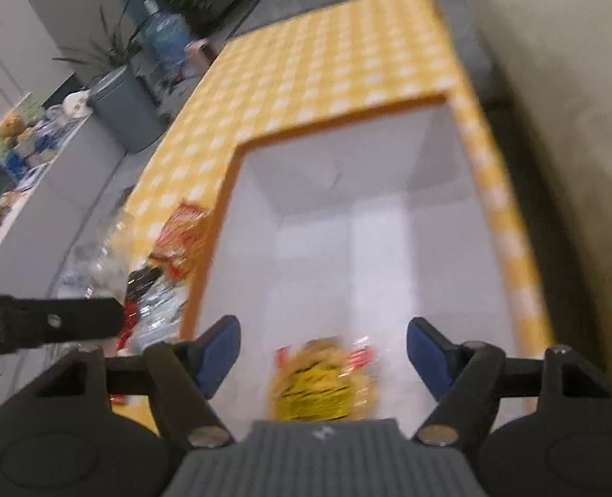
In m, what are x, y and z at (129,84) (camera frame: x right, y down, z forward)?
(-0.862, -0.777, 1.636)

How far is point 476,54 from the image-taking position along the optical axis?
1.28 m

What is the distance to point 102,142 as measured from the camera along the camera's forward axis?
173.9 cm

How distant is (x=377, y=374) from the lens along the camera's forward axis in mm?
307

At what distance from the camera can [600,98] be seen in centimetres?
42.4

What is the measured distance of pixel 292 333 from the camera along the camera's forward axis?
362 mm

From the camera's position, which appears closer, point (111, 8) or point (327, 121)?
point (327, 121)

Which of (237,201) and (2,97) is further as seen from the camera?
(2,97)

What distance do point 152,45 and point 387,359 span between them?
2855mm

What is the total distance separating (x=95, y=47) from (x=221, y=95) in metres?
1.73

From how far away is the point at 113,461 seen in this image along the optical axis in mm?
48

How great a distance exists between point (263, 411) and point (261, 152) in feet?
0.82

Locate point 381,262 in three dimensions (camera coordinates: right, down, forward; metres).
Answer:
(0.073, 0.014, 0.374)

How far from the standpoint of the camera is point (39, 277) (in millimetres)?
1350

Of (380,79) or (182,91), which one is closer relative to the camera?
(380,79)

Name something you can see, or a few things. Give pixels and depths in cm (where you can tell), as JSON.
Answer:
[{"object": "orange-rimmed white cardboard box", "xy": [477, 198]}, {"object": "yellow biscuit packet", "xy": [322, 387], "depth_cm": 28.7}]

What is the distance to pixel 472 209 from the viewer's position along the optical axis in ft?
1.20

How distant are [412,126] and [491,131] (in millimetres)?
809
